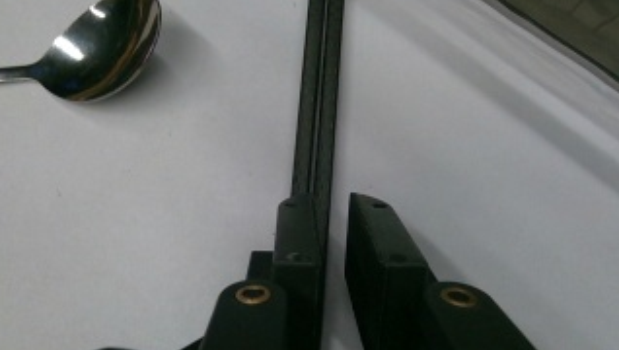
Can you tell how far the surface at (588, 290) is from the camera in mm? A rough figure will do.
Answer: 111 mm
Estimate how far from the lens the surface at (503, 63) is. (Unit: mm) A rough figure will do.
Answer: 139 mm
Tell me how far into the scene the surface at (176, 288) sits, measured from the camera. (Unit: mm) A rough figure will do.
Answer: 110 mm
